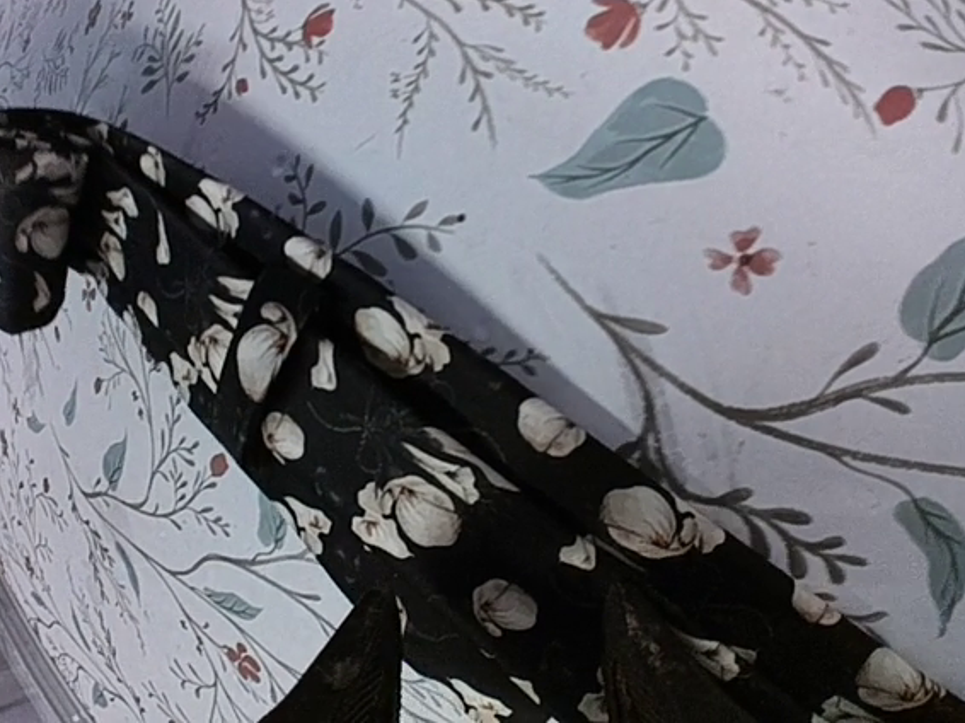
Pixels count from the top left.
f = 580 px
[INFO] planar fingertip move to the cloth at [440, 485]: 1.1 cm to the left; 1.7 cm up
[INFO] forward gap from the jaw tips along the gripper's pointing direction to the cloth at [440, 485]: 1.5 cm
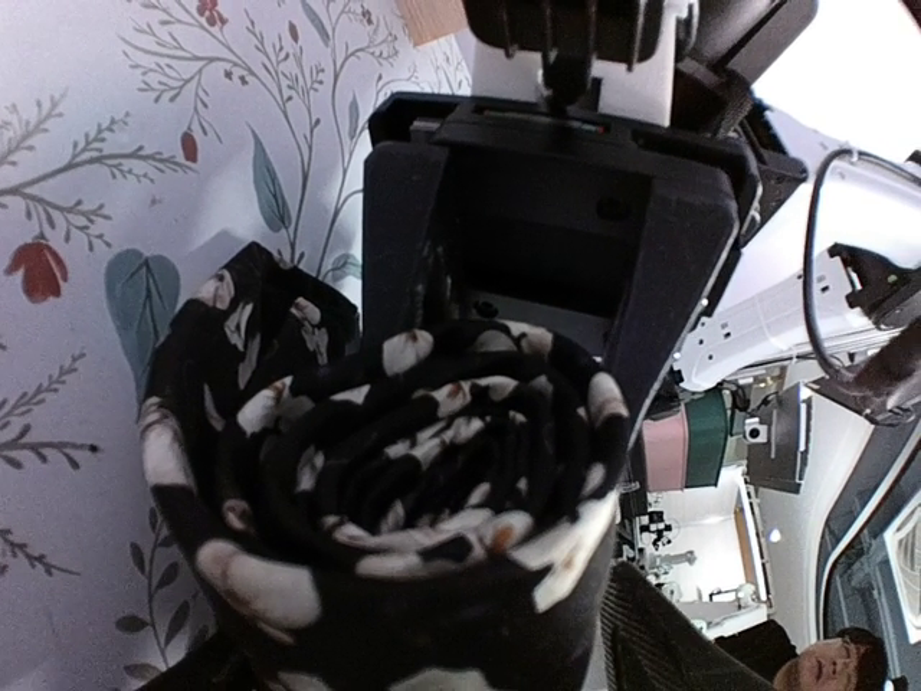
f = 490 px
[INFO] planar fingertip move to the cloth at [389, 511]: 0.9 cm to the left; 4.0 cm up
